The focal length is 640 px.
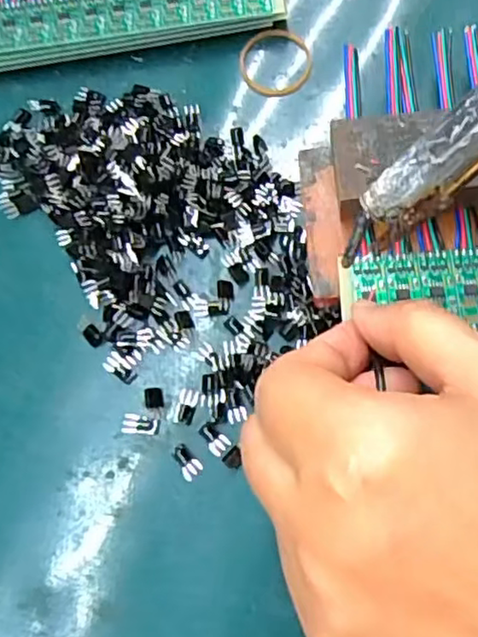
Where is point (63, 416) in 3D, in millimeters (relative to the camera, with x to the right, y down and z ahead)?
(-61, 33, 247)

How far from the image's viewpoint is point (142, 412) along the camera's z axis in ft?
0.795

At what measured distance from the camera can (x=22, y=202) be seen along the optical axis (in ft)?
0.883

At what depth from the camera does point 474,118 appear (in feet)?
0.510

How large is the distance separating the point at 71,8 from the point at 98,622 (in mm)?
245

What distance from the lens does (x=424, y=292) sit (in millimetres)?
220

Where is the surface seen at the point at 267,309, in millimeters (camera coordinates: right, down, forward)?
(12, -5, 242)

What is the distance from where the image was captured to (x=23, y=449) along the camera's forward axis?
0.247 metres

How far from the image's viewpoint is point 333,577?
14.8 centimetres

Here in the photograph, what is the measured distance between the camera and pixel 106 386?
0.246m

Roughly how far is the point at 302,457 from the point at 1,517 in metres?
0.135

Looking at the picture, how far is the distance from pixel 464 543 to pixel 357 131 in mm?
139

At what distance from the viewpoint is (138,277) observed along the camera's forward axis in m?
0.249

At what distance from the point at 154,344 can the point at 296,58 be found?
137mm

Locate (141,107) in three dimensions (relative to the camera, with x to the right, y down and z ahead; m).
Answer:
(-0.041, -0.092, 0.272)

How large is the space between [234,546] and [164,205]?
12.6 centimetres

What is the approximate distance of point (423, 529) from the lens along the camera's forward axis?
5.39 inches
